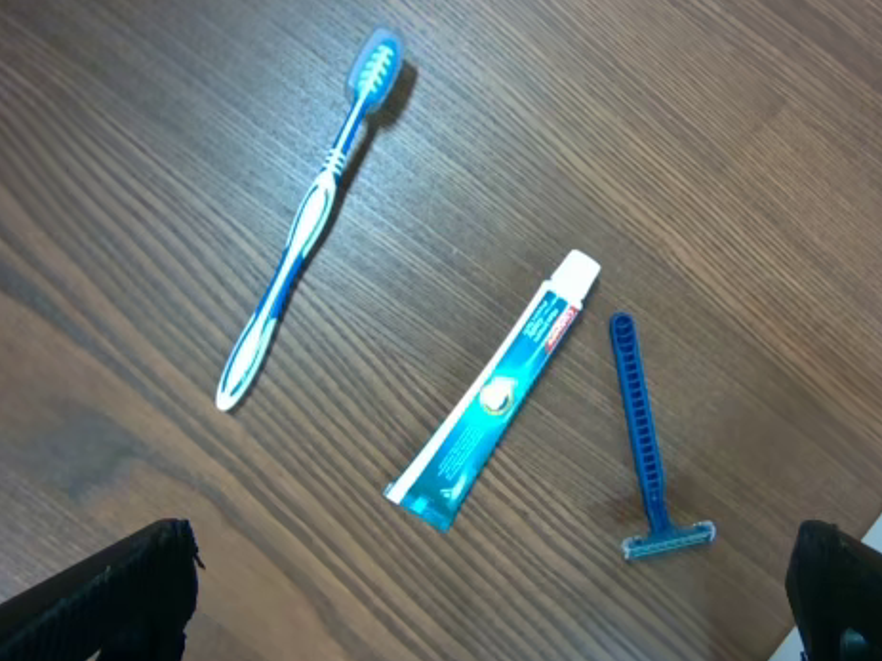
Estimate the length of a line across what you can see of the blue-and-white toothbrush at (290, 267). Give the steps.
Actual span: about 18.6 cm
Opposite edges: (230, 408), (391, 33)
Span in pixels = sqrt((391 - 230)^2 + (408 - 33)^2) = 408 px
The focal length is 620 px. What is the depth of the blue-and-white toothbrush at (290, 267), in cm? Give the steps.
Depth = focal length * actual span / span in pixels = 620 * 18.6 / 408 = 28.3 cm
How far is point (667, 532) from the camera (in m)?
0.288
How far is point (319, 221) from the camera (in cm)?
28.3
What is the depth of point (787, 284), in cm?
30.2
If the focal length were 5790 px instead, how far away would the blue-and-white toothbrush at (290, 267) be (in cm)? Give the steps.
Depth = focal length * actual span / span in pixels = 5790 * 18.6 / 408 = 264.0 cm
